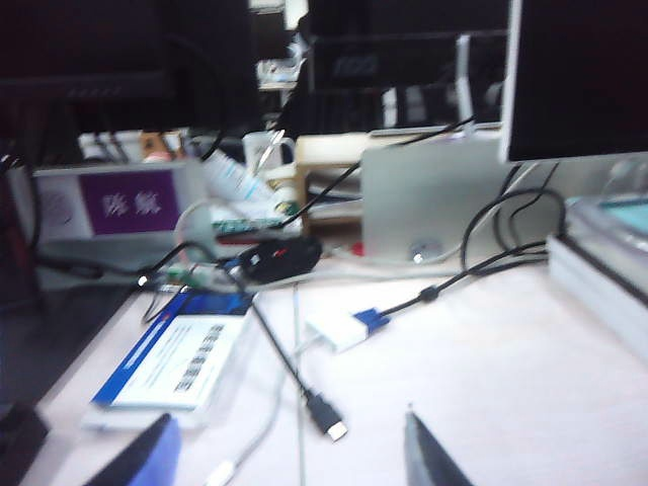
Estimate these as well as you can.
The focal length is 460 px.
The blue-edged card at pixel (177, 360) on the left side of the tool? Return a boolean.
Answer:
True
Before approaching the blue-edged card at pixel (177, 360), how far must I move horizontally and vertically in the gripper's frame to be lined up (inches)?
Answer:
left: 5.2; down: 8.4
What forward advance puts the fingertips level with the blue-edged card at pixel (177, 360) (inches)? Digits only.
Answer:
9.7
